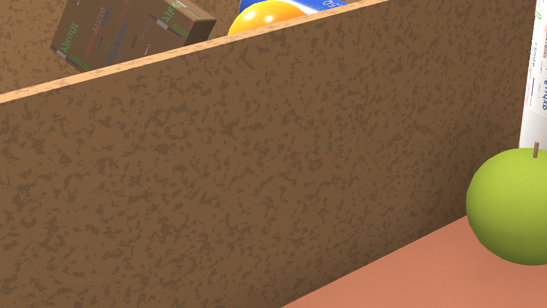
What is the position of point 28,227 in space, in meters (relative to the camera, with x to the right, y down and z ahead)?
(-0.107, 0.032, 0.286)

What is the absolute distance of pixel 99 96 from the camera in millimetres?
282

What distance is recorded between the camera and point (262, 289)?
0.380 m

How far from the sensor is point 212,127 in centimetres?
32.0

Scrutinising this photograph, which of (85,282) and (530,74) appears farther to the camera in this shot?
(530,74)

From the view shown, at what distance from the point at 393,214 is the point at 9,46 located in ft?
1.018

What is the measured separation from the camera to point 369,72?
364 mm

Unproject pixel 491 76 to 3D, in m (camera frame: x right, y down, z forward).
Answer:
(0.141, -0.050, 0.424)

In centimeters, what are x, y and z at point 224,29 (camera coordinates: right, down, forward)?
(-4.4, -11.2, 59.2)

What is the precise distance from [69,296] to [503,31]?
30.0cm

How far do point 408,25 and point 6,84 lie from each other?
1.027 feet

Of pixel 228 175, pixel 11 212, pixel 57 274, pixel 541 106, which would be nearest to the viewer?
pixel 11 212

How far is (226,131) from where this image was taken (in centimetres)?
32.5

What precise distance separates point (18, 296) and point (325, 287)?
0.613ft

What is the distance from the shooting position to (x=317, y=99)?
13.78 inches

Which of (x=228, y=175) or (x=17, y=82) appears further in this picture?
(x=17, y=82)

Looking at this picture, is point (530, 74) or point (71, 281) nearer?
point (71, 281)

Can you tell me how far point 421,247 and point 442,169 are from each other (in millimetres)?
54

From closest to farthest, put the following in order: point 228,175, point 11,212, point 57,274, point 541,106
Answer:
point 11,212
point 57,274
point 228,175
point 541,106

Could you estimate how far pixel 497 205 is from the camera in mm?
386

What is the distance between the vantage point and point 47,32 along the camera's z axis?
50.7cm

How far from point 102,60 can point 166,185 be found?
13.6 centimetres

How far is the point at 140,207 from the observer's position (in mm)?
314
